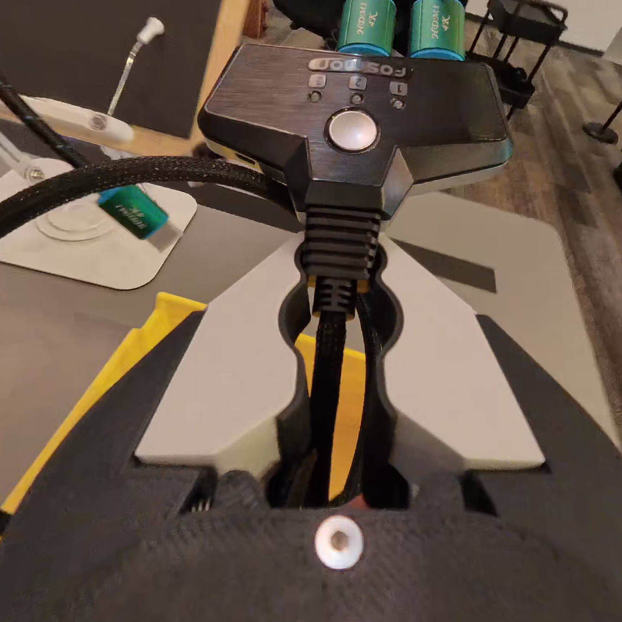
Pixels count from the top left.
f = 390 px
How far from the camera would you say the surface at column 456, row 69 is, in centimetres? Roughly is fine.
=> 12 centimeters
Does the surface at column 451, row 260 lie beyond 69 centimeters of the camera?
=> No
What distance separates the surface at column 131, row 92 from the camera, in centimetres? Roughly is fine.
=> 31 centimeters
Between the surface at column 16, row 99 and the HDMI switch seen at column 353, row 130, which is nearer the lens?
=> The HDMI switch seen at column 353, row 130
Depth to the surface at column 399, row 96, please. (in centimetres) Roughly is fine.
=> 11 centimeters
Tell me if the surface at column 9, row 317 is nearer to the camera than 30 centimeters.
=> No
